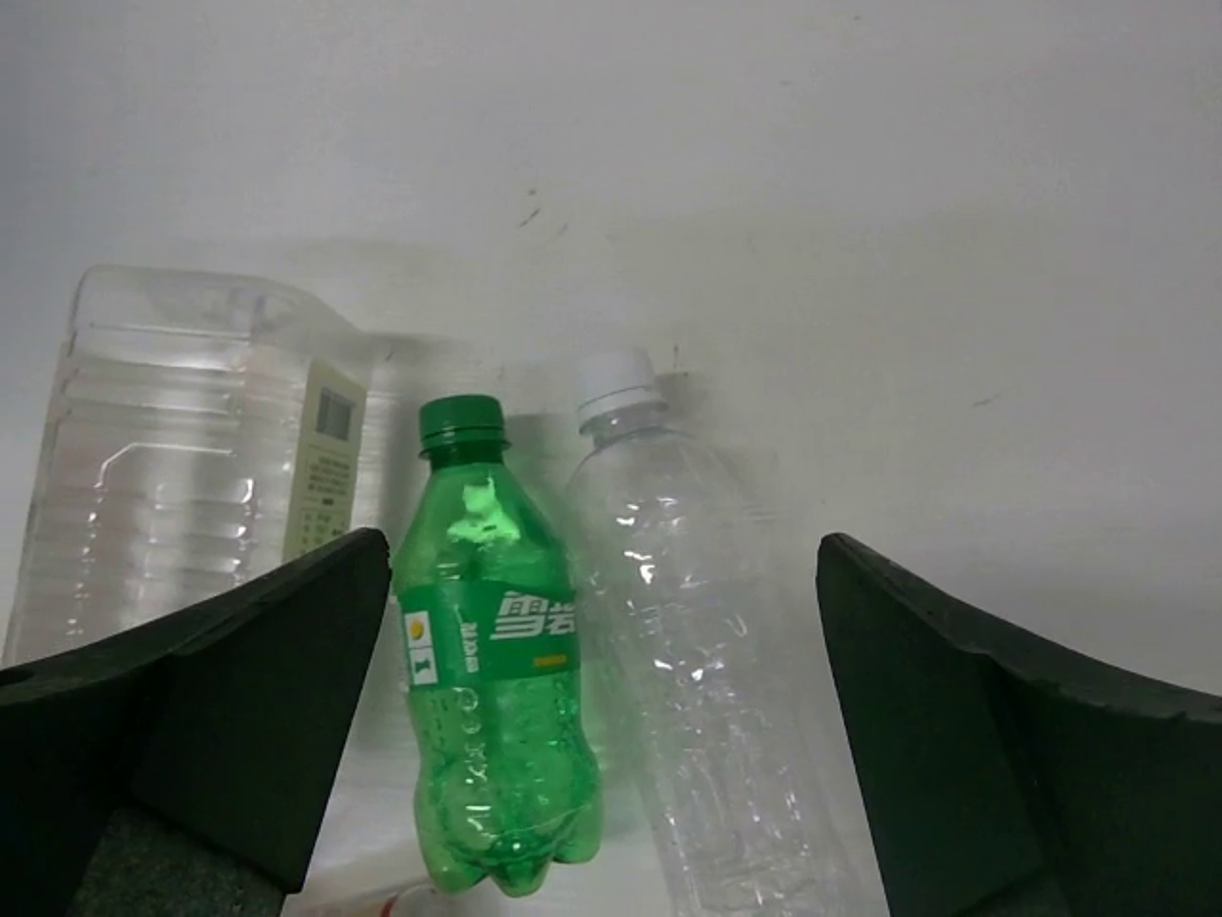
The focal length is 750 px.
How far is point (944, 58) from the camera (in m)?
0.317
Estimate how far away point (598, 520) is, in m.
0.270
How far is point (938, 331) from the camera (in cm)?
30.0
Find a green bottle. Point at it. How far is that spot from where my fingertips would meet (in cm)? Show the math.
Where the fingertips would meet: at (598, 549), depth ~ 14.9 cm
Green bottle: at (487, 669), depth ~ 22.9 cm
Ahead = object depth - fingertip depth = 22.9 - 14.9 = 8.0 cm
Right of the fingertips ~ -3.7 cm
Down from the fingertips ~ 4.7 cm
Distance = sqrt(ahead**2 + right**2 + down**2) = sqrt(8.0**2 + (-3.7)**2 + 4.7**2) = 10.0 cm
